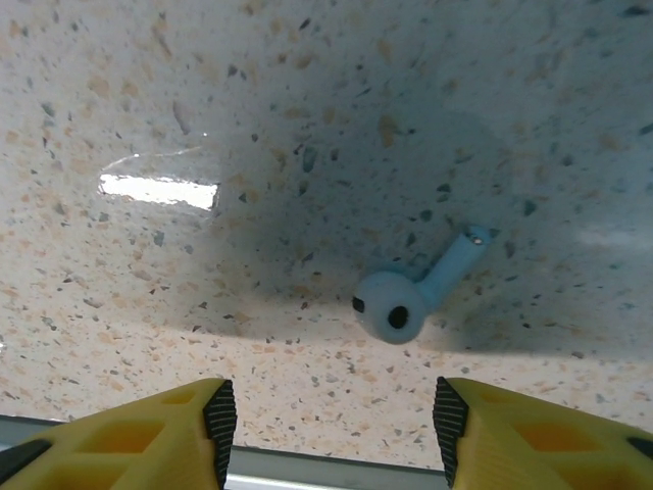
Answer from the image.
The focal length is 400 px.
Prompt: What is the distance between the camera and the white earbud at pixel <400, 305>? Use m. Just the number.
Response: 0.088

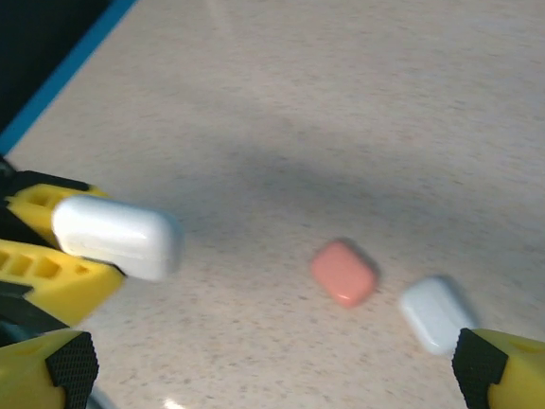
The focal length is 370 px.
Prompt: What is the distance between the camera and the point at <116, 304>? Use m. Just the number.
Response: 0.412

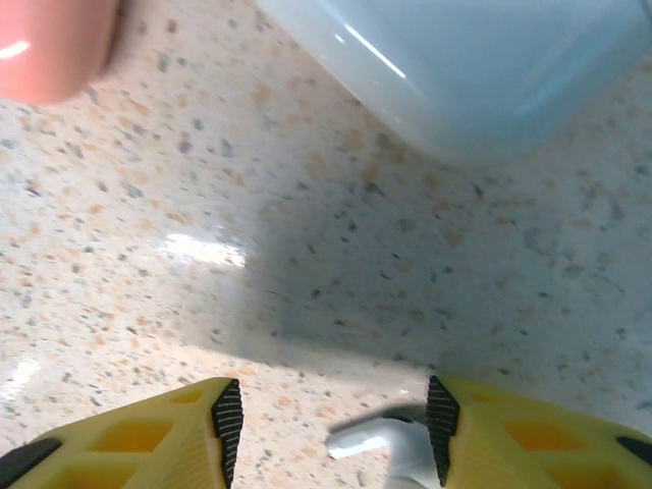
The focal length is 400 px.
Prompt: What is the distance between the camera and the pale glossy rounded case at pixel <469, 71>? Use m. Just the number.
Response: 0.051

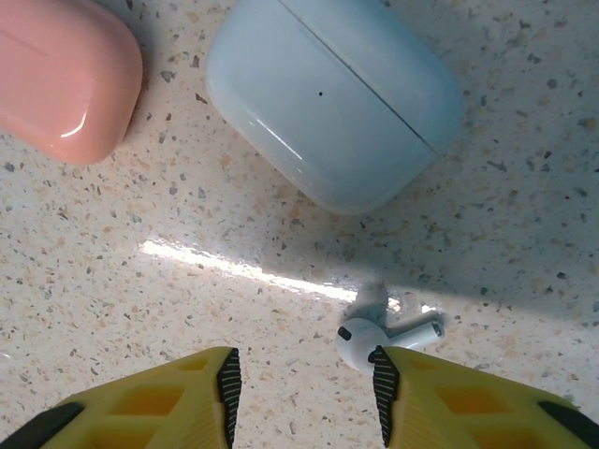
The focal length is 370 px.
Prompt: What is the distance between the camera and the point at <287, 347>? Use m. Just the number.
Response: 0.130

